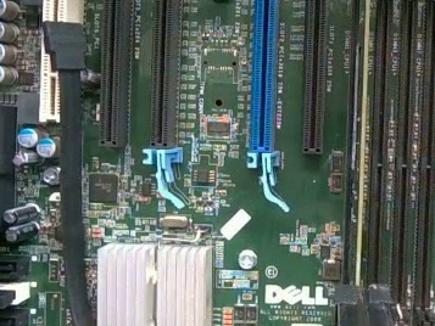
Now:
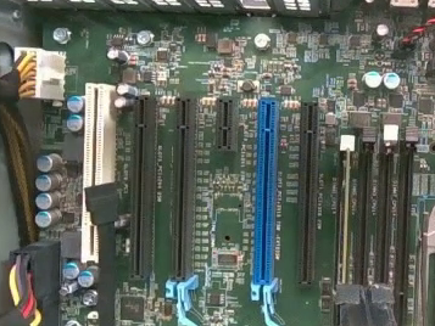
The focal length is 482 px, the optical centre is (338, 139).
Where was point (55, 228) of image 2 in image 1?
[10, 90]
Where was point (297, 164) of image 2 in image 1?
[303, 13]
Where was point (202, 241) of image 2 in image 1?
[188, 106]
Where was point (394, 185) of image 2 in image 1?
[418, 40]
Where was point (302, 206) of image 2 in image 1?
[310, 60]
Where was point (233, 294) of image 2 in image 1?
[225, 171]
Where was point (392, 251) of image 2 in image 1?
[417, 119]
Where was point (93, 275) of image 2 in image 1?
[55, 144]
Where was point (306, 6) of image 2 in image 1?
out of view
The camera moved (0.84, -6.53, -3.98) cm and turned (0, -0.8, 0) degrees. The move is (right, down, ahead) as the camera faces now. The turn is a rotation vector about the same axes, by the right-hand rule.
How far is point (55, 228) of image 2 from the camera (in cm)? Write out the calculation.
Same point in image 1: (10, 90)
Lens distortion: too large to triangulate
Depth ≈ 24.0 cm
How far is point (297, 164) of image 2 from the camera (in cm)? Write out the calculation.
Same point in image 1: (303, 13)
Lens distortion: small
Without the rotation = (303, 13) rotated by (0, 0.8, 0) degrees = (310, 13)
Parallax in y = 13 − 164 = -151 px
Pixels from centre = 13 − 139 = -126 px
Depth = (focal length × move down − pixels from centre × move ahead) ÷ parallax = (482 × (-6.53) − (-126) × (-3.98)) ÷ (-151) = (-3147.46 − 501.48) ÷ (-151) = -3648.94 ÷ (-151) = 24.2 cm
